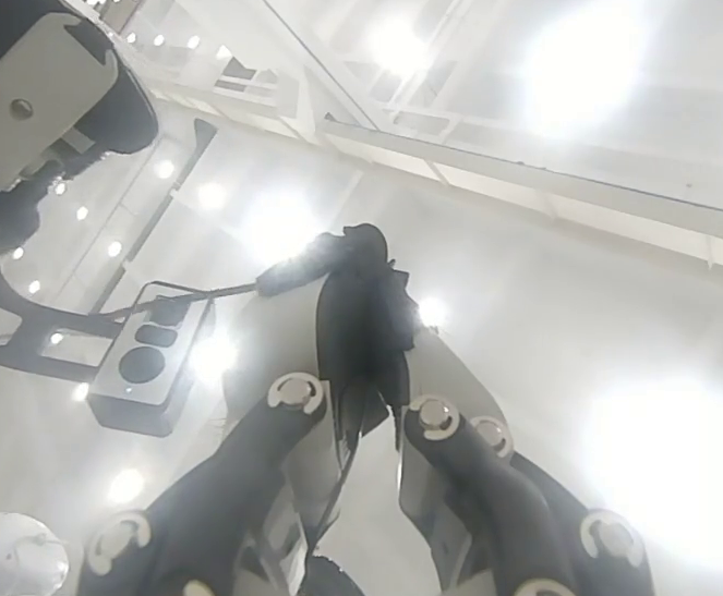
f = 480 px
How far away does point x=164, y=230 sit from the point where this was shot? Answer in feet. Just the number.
21.5

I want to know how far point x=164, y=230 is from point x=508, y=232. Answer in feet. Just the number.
15.0

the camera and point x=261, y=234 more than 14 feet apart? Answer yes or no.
yes

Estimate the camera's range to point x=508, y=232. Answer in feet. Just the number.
14.1

